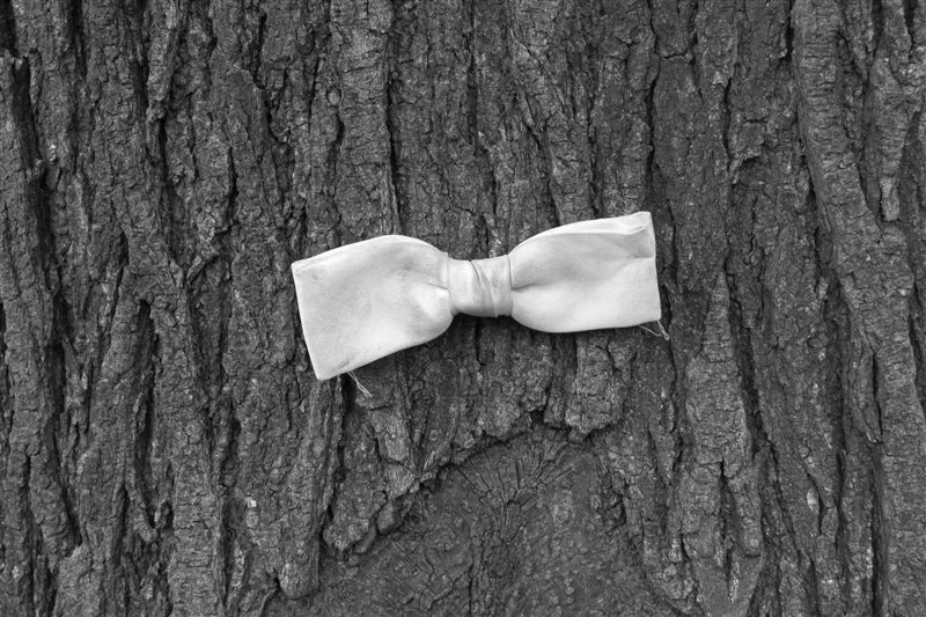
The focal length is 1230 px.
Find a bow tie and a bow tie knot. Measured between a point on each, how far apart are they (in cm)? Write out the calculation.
Bow tie: at (441, 288), depth ≈ 40.2 cm
Bow tie knot: at (480, 286), depth ≈ 39.8 cm
Offset in the image plane ≈ 1.3 cm
Depth offset = 40.2 - 39.8 = 0.4 cm
Distance = √(offset in the image plane² + depth offset²) = √(1.3² + 0.4²) = 1.4 cm
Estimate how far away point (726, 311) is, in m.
0.418
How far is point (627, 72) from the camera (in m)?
0.410
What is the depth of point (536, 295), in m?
0.405
